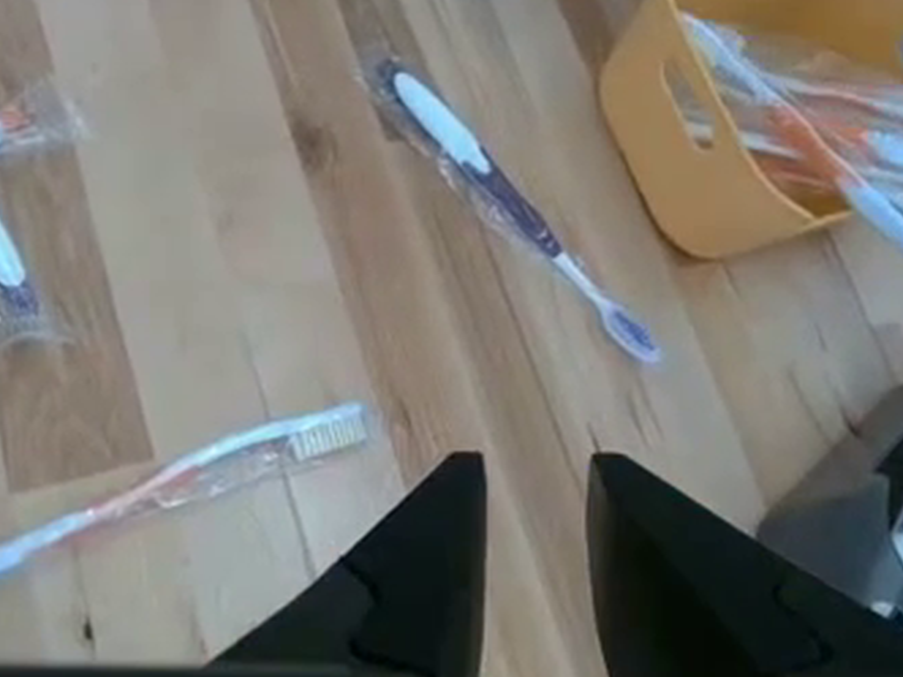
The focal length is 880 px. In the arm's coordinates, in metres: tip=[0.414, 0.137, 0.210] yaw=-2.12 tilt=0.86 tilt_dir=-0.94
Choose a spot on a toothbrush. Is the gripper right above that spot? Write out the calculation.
Toothbrush: at (444, 129)
Spot straight below the gripper: (220, 640)
Error right in the picture ≈ 0.073 m
Error up in the picture ≈ 0.225 m
Picture right, in the arm's axes = (cos(yaw), sin(yaw)) = (cos(-2.12), sin(-2.12)) = (-0.522, -0.853)
Picture up, in the arm's axes = (-sin(yaw), cos(yaw)) = (0.853, -0.522)
Move = error right × picture right + error up × picture up = 0.073 × (-0.522, -0.853) + 0.225 × (0.853, -0.522) = (0.154, -0.180) m
Target = tip + move = (0.414, 0.137) + (0.154, -0.180) = (0.568, -0.043) m
Length of the move = √(0.154² + (-0.180)²) = 0.237 m
Lined up (within 0.02 m)? 0.237 ≥ 0.02, so no
